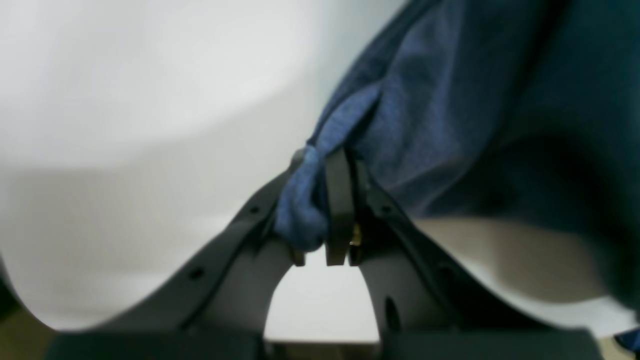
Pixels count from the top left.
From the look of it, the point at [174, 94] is 5.9 in from the camera.
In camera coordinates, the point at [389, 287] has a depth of 3.2 in.
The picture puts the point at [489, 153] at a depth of 5.3 in.
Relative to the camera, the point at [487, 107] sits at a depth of 5.1 in.
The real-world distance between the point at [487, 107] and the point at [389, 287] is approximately 4.0 in.
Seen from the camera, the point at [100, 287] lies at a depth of 7.9 in.
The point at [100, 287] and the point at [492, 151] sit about 10.9 in from each other.
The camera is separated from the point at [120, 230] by 7.3 in.
